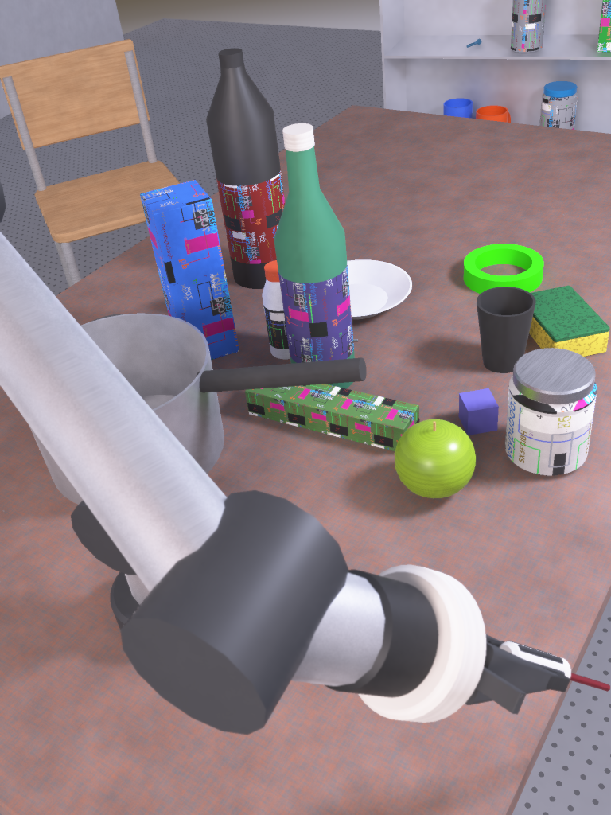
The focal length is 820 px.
What's the 3D distance the bottle at (246, 169) to the surface at (465, 442)? In inches, please.
=> 19.7 in
How much distance separates the camera from the box at (336, 412)? In inches, please.
=> 34.6 in
Range to the bottle at (246, 169)? In inches, please.
=> 41.9 in
From where this photo was taken, how far away is the surface at (558, 268)? In inches, please.
=> 44.6 in
Looking at this photo, is the surface at (262, 263) or the sponge at (567, 322) farther from where the picture was taken?
=> the surface at (262, 263)
Distance between the box at (336, 412) and the sponge at (567, 322) please
In inches, please.
=> 12.1 in
From where this photo was taken, how far away is the surface at (337, 243)? In inches, please.
=> 33.7 in
Estimate the distance between the camera and the surface at (142, 231). In inches, please.
=> 136.3 in
